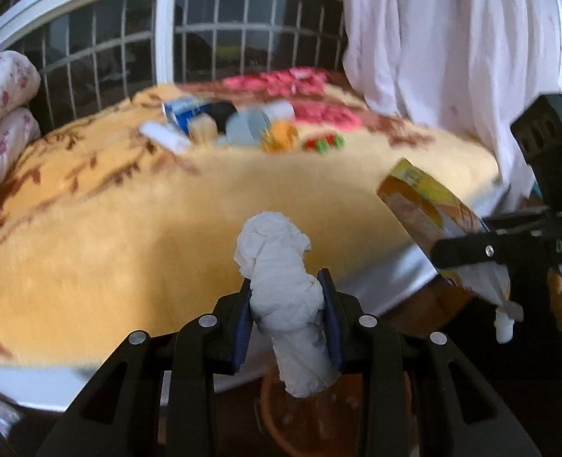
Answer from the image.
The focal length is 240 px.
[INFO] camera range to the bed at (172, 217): 7.3 inches
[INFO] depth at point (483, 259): 4.0 inches
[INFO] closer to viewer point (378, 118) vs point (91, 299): Point (91, 299)
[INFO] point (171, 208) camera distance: 7.6 inches
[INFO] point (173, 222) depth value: 7.1 inches
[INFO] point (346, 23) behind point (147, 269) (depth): 14.6 inches
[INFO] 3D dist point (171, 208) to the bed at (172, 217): 0.5 inches
